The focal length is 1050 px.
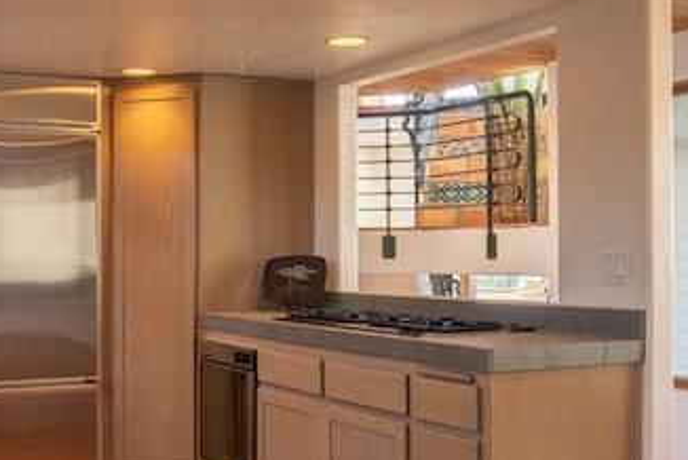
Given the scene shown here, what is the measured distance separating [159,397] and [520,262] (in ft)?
6.88

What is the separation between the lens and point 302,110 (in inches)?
209

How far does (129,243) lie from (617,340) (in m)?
2.58

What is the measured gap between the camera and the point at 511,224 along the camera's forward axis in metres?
5.86

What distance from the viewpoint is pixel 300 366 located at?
4.00 metres

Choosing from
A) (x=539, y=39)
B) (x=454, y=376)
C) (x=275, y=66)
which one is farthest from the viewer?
(x=275, y=66)

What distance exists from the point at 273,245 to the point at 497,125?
159cm

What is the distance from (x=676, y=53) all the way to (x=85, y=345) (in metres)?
3.09

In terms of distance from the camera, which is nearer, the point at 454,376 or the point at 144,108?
the point at 454,376

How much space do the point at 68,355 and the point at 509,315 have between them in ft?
7.31

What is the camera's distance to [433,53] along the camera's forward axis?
4.39 meters

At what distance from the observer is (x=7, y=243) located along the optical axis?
485 cm

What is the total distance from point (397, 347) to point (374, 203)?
131 inches

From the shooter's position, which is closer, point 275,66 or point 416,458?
point 416,458

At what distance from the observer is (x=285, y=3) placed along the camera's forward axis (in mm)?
3644

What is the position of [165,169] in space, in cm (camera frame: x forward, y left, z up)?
(507, 87, 29)

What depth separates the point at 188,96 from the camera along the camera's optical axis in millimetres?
5045

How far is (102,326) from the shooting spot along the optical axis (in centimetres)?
506

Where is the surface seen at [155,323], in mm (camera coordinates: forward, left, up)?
(5055, 921, -458)

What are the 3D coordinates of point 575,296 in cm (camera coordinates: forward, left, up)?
(364, -78, -23)

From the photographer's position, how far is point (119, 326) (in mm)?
5075

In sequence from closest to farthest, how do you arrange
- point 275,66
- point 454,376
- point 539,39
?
point 454,376, point 539,39, point 275,66

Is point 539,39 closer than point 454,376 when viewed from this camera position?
No
